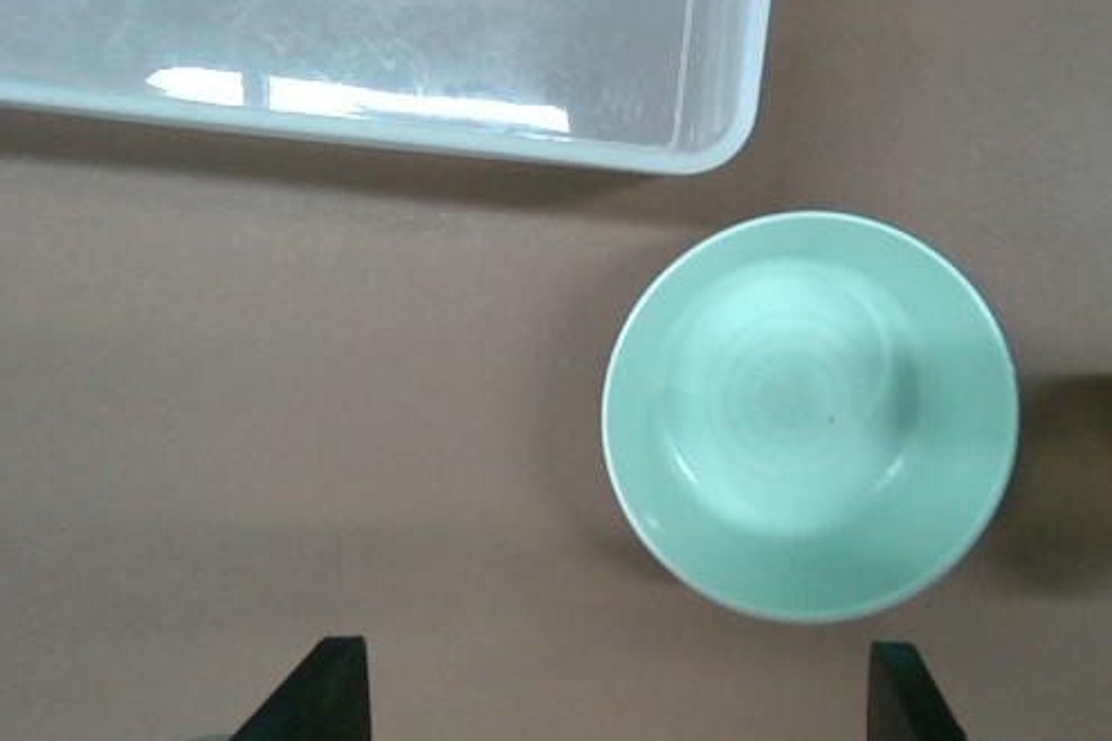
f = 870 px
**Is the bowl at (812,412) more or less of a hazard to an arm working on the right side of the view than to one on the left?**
More.

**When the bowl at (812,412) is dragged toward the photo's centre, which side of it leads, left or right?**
Left.

